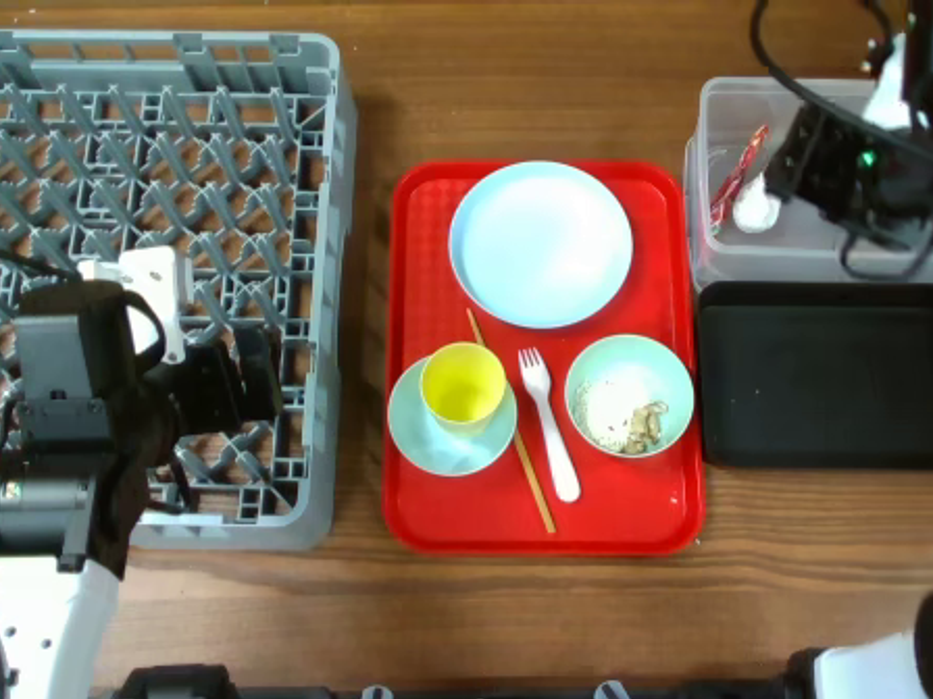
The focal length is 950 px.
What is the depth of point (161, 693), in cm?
67.8
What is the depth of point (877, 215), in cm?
62.5
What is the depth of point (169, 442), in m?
0.609
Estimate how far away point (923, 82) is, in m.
0.553
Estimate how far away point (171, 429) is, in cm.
60.7
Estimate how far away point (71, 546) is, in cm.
47.1
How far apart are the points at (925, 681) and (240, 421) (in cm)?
44.3
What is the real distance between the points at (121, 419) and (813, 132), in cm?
48.8
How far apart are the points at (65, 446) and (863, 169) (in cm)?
51.7
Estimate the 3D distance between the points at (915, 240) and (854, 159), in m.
0.083
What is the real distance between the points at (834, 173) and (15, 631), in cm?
56.8
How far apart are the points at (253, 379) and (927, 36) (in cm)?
47.4
